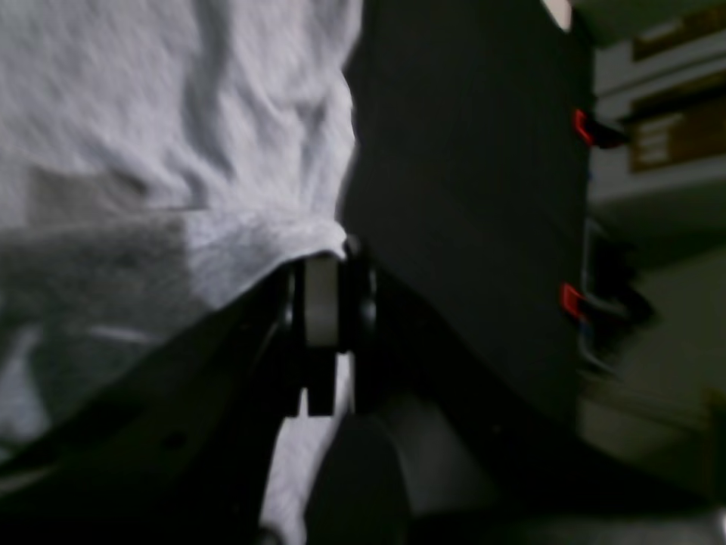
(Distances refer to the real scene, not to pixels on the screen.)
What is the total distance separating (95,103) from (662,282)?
2.15 m

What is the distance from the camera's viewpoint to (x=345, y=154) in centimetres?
29.4

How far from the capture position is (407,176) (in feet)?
1.13

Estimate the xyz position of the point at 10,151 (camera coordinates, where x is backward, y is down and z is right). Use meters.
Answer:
(-0.158, -0.049, -0.143)

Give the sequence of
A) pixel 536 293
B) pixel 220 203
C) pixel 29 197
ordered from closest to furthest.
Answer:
1. pixel 29 197
2. pixel 220 203
3. pixel 536 293

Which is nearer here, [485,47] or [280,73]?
[280,73]

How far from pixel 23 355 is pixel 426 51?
37.7 cm

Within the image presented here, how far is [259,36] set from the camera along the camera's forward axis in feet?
0.81

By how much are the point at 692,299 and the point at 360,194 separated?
1.95m

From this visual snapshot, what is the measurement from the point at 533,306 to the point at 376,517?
0.988ft

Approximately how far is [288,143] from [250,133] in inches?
1.06

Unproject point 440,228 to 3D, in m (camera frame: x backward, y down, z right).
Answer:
(-0.374, -0.039, 0.068)

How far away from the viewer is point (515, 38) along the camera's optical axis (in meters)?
0.51

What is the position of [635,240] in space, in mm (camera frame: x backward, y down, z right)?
(-1876, -140, 1178)

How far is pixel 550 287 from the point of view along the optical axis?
1.725 ft

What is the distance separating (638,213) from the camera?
1737 millimetres

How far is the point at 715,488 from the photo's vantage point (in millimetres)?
1243

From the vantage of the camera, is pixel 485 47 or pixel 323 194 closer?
pixel 323 194

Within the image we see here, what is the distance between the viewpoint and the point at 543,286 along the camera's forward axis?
1.683 feet

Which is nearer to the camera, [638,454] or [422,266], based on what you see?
[422,266]

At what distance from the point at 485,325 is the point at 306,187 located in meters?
0.24

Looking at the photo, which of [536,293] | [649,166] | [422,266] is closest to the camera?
[422,266]

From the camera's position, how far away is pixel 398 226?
0.34 meters
